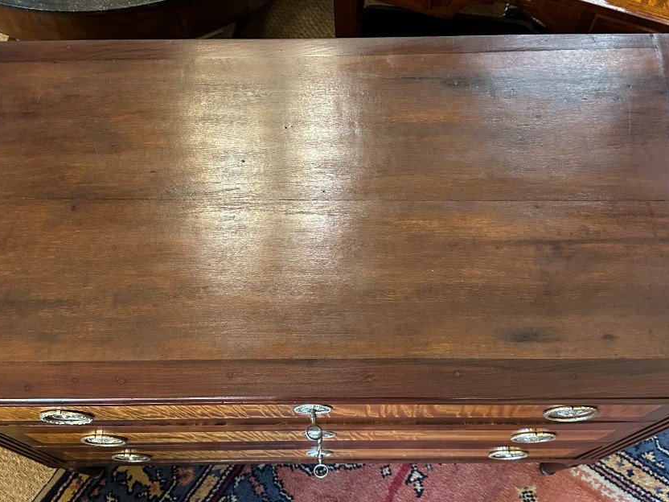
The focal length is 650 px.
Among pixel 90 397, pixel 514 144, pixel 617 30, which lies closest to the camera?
pixel 90 397

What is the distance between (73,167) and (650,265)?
2.30ft

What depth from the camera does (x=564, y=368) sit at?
69cm

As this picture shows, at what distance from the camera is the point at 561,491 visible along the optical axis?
110cm

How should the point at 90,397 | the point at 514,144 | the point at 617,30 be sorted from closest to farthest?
the point at 90,397 < the point at 514,144 < the point at 617,30

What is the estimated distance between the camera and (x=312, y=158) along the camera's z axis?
32.2 inches

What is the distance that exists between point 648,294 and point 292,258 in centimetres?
40

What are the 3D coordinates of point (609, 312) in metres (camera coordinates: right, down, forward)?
(0.30, 0.07, 0.72)

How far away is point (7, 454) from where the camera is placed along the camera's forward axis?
1.11 metres

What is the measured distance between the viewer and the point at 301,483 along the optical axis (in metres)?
1.10

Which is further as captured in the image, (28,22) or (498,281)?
(28,22)

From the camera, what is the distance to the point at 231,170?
0.81 metres

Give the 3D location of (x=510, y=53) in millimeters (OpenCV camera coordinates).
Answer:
(240, -269, 888)

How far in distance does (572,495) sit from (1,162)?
101cm

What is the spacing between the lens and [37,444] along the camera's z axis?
3.00ft

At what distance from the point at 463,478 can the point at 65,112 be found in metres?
0.85

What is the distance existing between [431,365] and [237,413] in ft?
0.78

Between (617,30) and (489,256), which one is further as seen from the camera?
(617,30)

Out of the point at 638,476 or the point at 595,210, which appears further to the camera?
the point at 638,476

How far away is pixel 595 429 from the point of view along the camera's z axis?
0.84 meters

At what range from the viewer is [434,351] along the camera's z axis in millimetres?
699

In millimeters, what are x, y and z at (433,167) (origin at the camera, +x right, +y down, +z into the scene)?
(123, -104, 811)

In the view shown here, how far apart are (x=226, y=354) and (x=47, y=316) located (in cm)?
21
